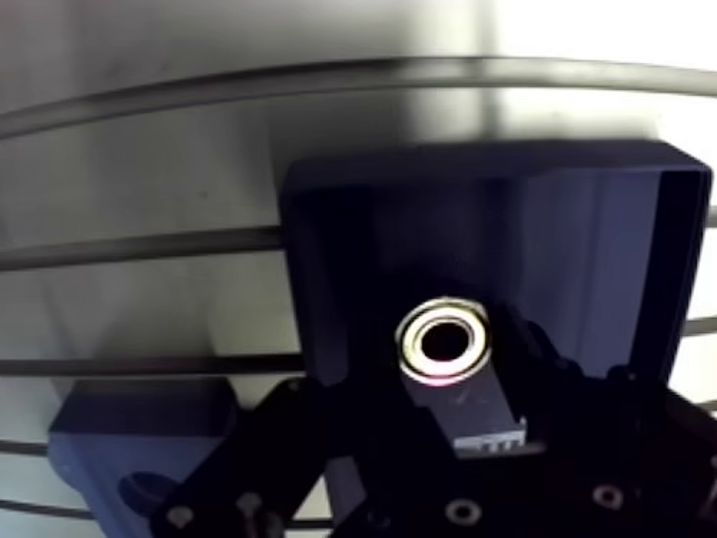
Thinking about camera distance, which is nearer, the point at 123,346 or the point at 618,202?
the point at 618,202

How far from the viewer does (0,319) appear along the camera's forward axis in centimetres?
18.7

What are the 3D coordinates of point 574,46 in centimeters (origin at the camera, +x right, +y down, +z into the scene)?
(6.6, -6.7, 14.8)

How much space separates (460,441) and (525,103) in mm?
131

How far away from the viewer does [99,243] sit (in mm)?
180

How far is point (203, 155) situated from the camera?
16.1cm

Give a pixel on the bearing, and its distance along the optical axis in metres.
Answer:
[445,342], 0.177 metres

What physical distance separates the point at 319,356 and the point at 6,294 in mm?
126

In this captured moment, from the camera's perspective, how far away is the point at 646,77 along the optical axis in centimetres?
15.7

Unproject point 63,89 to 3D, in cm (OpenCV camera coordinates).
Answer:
(-9.2, -5.7, 14.8)

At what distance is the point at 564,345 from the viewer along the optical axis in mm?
191

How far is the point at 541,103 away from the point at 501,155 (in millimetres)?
24

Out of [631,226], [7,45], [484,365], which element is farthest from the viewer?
[484,365]

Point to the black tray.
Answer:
(570, 236)

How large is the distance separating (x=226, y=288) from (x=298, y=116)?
6.4 centimetres

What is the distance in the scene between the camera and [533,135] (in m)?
0.161

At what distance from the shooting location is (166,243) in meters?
0.181

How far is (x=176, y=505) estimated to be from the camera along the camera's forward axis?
0.088m

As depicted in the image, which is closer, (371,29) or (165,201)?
(371,29)
